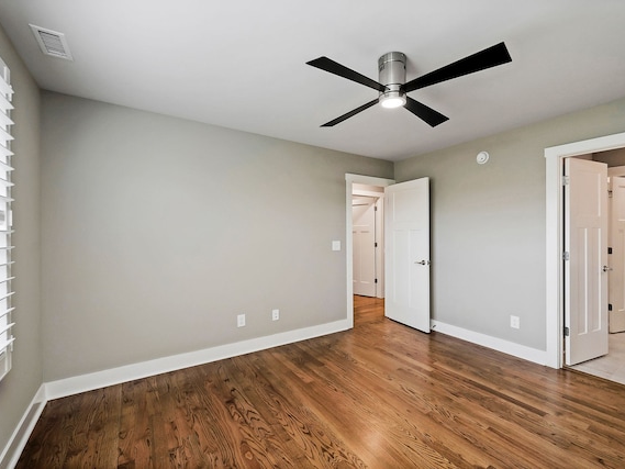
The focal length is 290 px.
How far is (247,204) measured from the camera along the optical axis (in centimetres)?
327

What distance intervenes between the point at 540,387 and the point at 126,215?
3837mm

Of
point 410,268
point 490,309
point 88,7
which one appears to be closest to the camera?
point 88,7

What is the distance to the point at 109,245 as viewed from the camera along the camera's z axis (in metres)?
2.60

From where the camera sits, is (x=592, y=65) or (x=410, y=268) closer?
(x=592, y=65)

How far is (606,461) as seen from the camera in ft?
5.16

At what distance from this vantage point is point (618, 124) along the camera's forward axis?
235 cm

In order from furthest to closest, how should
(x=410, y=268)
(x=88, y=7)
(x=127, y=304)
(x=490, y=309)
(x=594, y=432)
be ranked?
(x=410, y=268)
(x=490, y=309)
(x=127, y=304)
(x=594, y=432)
(x=88, y=7)

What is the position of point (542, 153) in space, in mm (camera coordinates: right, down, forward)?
(2289, -810, 2816)

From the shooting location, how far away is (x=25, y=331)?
206cm

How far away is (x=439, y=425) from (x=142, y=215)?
9.52 feet

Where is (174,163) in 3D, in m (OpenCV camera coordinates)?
(-1.31, -0.68, 2.87)

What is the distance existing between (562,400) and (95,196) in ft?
13.4

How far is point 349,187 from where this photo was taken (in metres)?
4.03

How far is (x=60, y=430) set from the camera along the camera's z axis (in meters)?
2.04

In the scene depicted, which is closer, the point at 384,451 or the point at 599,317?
the point at 384,451

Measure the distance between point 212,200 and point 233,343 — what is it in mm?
1513

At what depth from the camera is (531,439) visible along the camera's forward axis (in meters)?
1.77

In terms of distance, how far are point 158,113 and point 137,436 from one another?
2.58m

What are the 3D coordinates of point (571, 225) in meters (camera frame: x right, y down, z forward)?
(2.49, -0.09, 2.70)

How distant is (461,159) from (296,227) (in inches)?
87.0

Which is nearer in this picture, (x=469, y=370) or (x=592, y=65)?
(x=592, y=65)

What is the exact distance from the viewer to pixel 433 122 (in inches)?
82.8
